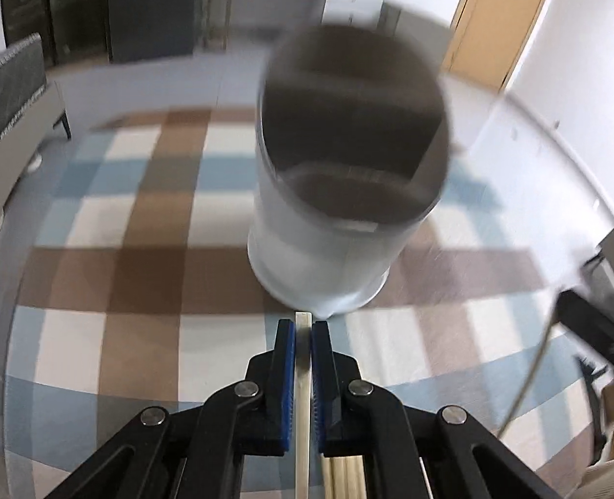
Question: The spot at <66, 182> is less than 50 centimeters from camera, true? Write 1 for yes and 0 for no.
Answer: 1

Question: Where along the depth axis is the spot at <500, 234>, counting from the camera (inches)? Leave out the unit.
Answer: 14.3

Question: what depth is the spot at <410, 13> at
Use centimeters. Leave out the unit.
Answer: 120.3

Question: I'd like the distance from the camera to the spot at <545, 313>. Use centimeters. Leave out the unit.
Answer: 29.6

